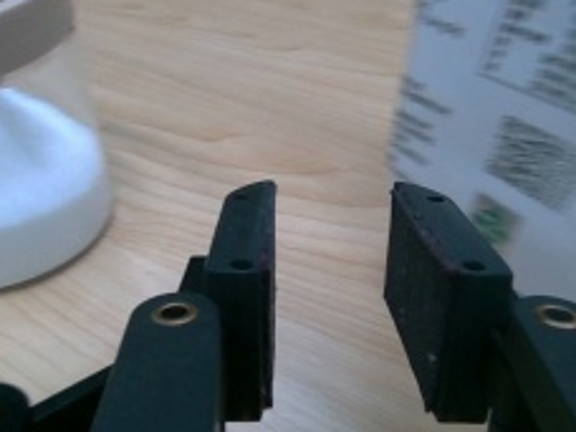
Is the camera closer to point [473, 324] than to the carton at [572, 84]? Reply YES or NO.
YES

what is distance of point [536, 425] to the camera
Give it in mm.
65 mm

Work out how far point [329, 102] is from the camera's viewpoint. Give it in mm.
283 mm

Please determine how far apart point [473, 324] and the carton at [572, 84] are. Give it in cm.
6.3 cm

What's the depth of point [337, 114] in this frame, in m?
0.275 m

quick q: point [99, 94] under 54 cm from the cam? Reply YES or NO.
YES

